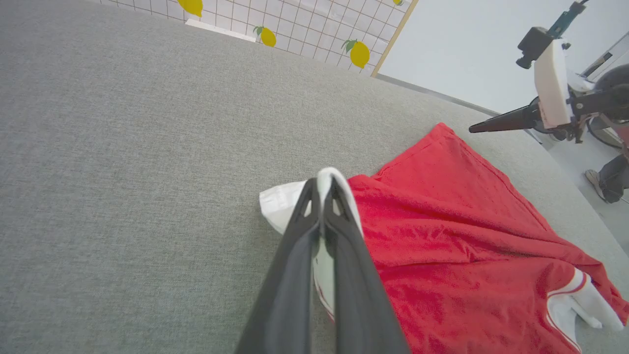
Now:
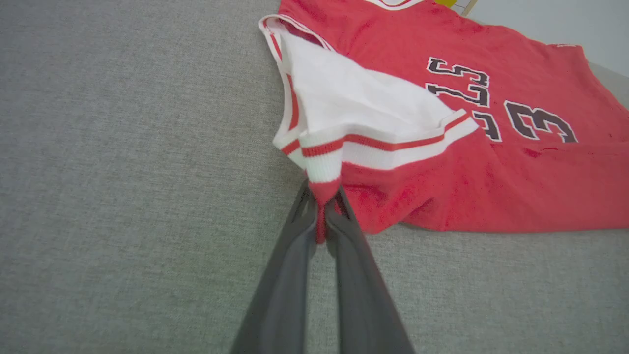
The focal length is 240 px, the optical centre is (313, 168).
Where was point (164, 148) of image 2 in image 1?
[95, 168]
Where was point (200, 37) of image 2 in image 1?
[132, 85]
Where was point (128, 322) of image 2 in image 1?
[54, 302]
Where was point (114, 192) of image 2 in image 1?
[48, 202]
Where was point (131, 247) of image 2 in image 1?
[61, 243]
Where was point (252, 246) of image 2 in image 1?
[166, 238]
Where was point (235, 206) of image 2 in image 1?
[154, 209]
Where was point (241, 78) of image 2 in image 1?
[165, 116]
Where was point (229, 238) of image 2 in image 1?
[147, 233]
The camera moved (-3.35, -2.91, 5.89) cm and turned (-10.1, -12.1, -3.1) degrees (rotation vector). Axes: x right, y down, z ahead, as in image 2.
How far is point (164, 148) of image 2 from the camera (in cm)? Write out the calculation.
In image 1: (95, 168)
Lens distortion: too large to triangulate
Estimated depth ≈ 14.3 cm
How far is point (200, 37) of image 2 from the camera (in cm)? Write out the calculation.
In image 1: (132, 85)
Lens distortion: small
Corrected for the turn = (132, 85) rotated by (10.1, 12.1, 3.1) degrees = (197, 40)
Disparity in x = 197 - 200 = -3 px, too small to triangulate
Estimated depth ≈ 18.4 cm
